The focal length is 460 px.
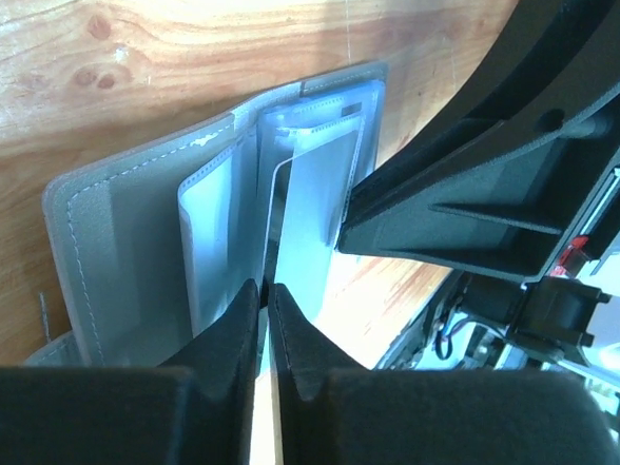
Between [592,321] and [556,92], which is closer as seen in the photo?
[556,92]

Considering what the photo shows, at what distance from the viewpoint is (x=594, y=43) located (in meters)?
0.152

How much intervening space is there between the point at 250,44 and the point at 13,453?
12.5 centimetres

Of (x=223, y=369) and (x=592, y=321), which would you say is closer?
(x=223, y=369)

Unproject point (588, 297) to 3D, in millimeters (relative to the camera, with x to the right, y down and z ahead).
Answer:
(280, 66, 485)

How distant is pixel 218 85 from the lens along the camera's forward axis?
0.419 feet

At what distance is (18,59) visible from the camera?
8.1 centimetres

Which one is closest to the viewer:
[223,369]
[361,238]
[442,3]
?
[223,369]

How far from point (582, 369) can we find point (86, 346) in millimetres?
517

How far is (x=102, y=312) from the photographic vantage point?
0.359 feet

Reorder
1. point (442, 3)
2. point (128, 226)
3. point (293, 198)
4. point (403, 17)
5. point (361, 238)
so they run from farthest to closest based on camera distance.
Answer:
1. point (442, 3)
2. point (403, 17)
3. point (361, 238)
4. point (293, 198)
5. point (128, 226)

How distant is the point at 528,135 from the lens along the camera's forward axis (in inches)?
6.11

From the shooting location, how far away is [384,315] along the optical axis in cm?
36.4

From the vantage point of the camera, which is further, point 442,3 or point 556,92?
point 442,3

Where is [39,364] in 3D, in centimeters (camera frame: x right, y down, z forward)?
(-6.7, 3.3, 10.7)

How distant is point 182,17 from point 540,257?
0.508 feet

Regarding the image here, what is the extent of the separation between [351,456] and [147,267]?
98mm

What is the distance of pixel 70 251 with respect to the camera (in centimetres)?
9.7

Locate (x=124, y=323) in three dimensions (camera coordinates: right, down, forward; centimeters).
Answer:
(-4.9, 2.4, 11.7)

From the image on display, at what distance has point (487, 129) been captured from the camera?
0.180 meters

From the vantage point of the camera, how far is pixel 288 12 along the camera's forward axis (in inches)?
5.56

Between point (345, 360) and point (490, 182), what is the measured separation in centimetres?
11.2

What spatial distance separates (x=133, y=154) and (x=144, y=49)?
0.025m
